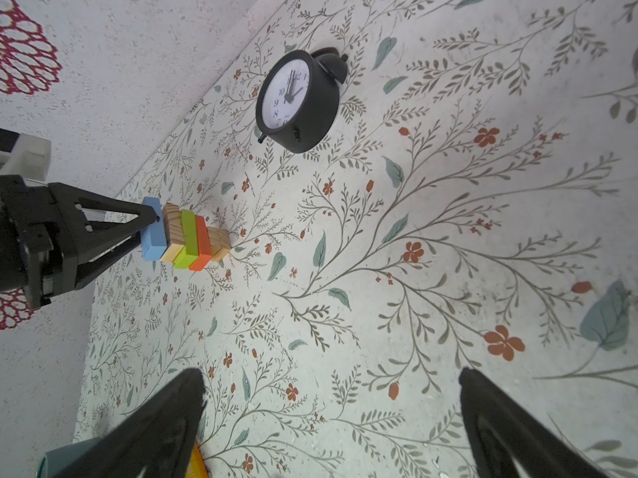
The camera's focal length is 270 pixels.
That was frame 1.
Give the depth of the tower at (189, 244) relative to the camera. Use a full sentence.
Seen from the camera, the tower at (189, 244) lies at a depth of 31.1 centimetres.

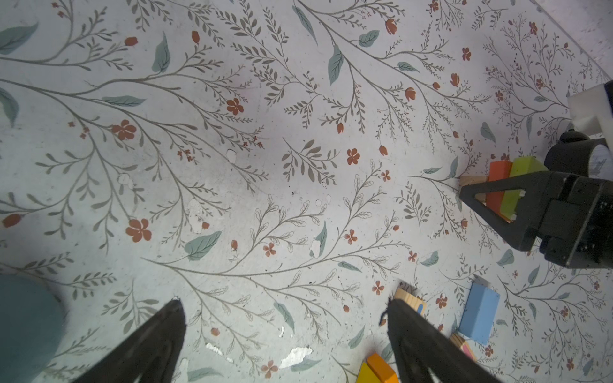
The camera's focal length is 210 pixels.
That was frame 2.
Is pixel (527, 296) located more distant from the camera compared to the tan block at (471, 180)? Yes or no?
yes

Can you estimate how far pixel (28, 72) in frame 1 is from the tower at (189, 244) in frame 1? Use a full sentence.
The tower at (189, 244) in frame 1 and pixel (28, 72) in frame 1 are 47.5 centimetres apart.

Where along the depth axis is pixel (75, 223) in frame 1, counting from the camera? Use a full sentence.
The distance between the lens and pixel (75, 223) in frame 1 is 23.2 centimetres.

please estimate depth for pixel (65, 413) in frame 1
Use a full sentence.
As far as I can tell, pixel (65, 413) in frame 1 is 67.8 centimetres from the camera.

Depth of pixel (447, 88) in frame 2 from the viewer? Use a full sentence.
Pixel (447, 88) in frame 2 appears at a camera distance of 27.0 centimetres.

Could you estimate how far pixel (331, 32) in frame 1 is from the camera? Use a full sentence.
The camera is separated from pixel (331, 32) in frame 1 by 30.2 centimetres.

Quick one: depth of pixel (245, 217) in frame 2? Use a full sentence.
The distance from the camera to pixel (245, 217) in frame 2 comes out to 19.9 centimetres.

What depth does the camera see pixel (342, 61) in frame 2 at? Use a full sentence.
From the lens, pixel (342, 61) in frame 2 is about 23.0 centimetres away.

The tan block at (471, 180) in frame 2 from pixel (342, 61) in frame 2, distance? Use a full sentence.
Taking depth into account, the tan block at (471, 180) in frame 2 and pixel (342, 61) in frame 2 are 20.2 centimetres apart.

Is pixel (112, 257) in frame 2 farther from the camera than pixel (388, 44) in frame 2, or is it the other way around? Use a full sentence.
Of pixel (112, 257) in frame 2 and pixel (388, 44) in frame 2, the one with the larger depth is pixel (388, 44) in frame 2.

